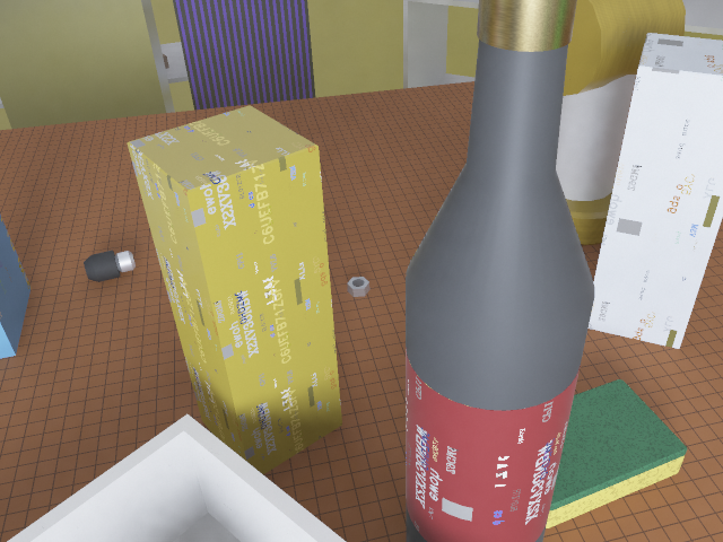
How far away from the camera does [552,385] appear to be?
0.861 feet

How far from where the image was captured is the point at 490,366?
0.823 ft

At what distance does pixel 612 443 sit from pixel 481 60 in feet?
0.911

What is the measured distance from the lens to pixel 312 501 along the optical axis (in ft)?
1.344

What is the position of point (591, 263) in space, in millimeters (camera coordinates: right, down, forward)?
(202, -6, 587)

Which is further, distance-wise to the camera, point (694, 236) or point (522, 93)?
point (694, 236)

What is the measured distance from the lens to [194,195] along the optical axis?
0.996 ft

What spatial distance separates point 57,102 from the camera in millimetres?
1620

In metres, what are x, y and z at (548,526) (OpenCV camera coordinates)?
(0.107, 0.146, 0.383)

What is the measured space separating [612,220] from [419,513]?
24.5 centimetres

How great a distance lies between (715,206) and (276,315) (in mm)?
286

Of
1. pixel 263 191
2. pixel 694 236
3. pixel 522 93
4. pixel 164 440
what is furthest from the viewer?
pixel 694 236

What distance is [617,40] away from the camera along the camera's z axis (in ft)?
1.642

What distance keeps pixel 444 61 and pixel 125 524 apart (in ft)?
5.598

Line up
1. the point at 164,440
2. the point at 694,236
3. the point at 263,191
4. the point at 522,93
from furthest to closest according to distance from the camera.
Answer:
the point at 694,236 > the point at 164,440 > the point at 263,191 > the point at 522,93

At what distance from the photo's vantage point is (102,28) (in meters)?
1.546

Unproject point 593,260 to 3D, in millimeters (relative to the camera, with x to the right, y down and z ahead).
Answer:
(206, -9, 591)

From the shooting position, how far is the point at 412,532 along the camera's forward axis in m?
0.355

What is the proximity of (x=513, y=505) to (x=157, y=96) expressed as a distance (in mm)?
1551

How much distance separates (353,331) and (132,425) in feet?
0.554

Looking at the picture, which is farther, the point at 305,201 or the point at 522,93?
the point at 305,201

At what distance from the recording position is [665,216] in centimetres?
44.2
